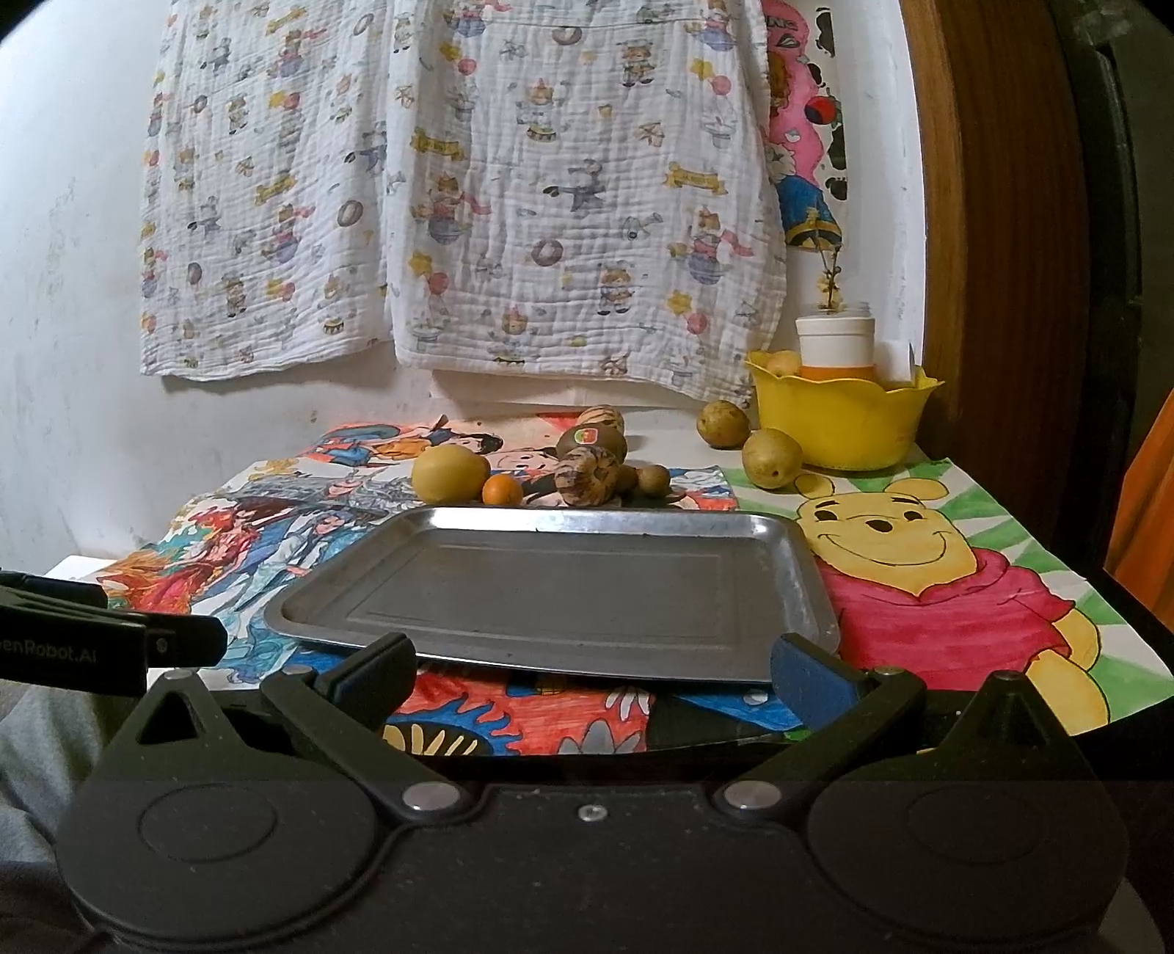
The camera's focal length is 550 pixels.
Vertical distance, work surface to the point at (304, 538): 0.0 cm.
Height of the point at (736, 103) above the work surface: 40.2 cm.
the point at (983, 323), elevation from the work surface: 17.2 cm.
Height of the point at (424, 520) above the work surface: 0.0 cm.
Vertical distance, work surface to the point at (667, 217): 25.8 cm.
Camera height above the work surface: 17.0 cm.
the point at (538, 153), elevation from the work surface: 34.4 cm.
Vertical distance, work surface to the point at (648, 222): 25.2 cm.
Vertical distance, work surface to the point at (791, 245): 23.6 cm.
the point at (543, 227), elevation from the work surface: 25.0 cm.
